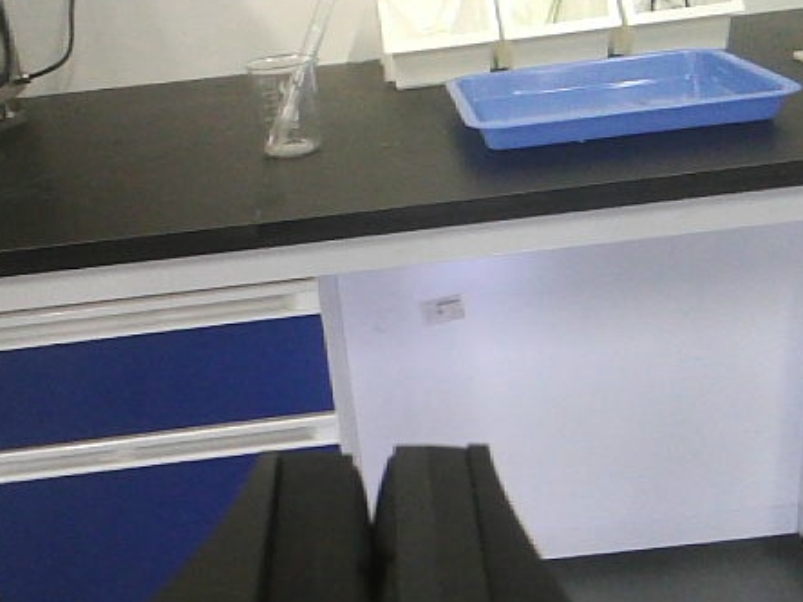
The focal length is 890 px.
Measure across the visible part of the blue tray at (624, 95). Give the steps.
Physical size ≈ 32.6 cm
Edges: (461, 114), (783, 77)
Size in the image = sqrt((783 - 461)^2 + (114 - 77)^2) = 324 px
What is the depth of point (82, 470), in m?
0.886
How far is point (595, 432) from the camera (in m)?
1.314
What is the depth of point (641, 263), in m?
1.215
